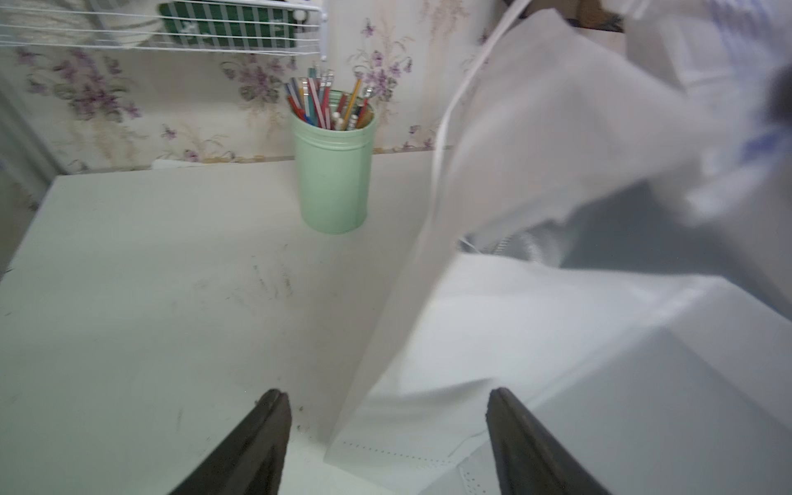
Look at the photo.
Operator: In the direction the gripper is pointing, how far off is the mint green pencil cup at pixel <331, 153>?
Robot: 26.7 centimeters along the approach axis.
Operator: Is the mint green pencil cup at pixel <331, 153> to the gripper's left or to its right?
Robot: It's left for the mint green pencil cup at pixel <331, 153>.
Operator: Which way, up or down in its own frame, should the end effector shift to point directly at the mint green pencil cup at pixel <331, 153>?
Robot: For pointing at the mint green pencil cup at pixel <331, 153>, the required vertical shift in the tool frame is up.
